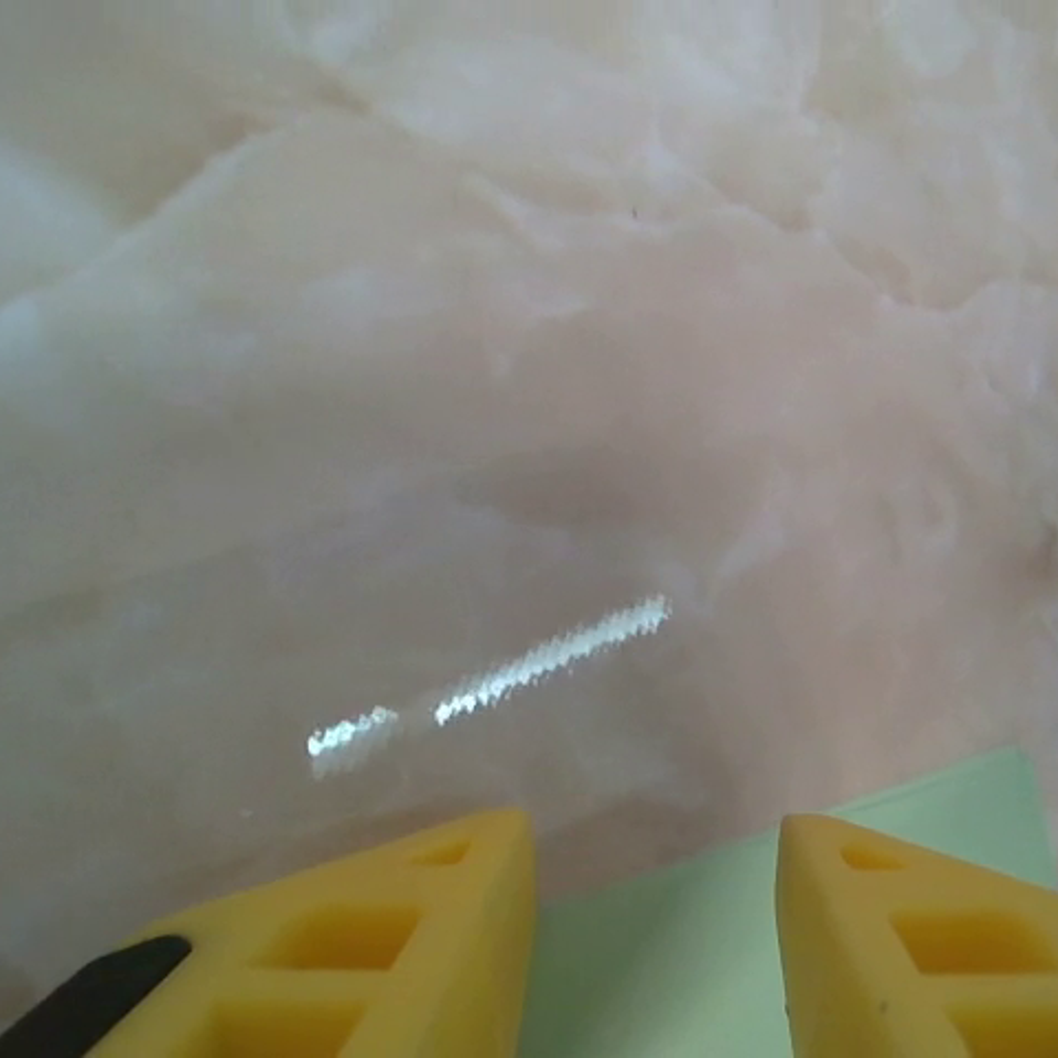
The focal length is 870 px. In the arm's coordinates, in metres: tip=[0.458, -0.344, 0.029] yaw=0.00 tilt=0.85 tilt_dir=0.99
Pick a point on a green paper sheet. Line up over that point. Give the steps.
Green paper sheet: pixel (655, 968)
Going straight down, the gripper lands at: (608, 842)
Offset right in the picture ~ 0.007 m
Offset up in the picture ~ -0.015 m
Picture right, in the arm's axes = (cos(yaw), sin(yaw)) = (cos(0.00), sin(0.00)) = (1.000, 0.000)
Picture up, in the arm's axes = (-sin(yaw), cos(yaw)) = (0.000, 1.000)
Move = offset right * picture right + offset up * picture up = 0.007 * (1.000, 0.000) + (-0.015) * (0.000, 1.000) = (0.007, -0.015) m
Target = tip + move = (0.458, -0.344) + (0.007, -0.015) = (0.465, -0.359) m
Distance to move = sqrt(0.007**2 + (-0.015)**2) = 0.017 m
Already lined up (within 0.02 m)? 0.017 < 0.02, so yes
